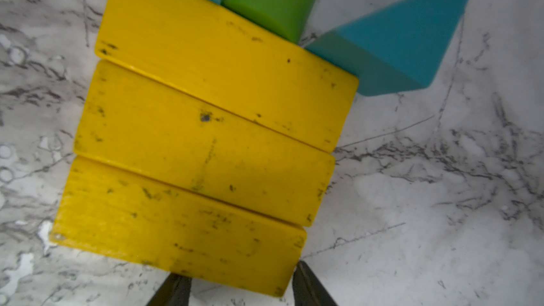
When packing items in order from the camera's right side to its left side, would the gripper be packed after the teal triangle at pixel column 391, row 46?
Yes
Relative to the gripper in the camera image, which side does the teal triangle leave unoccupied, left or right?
Left
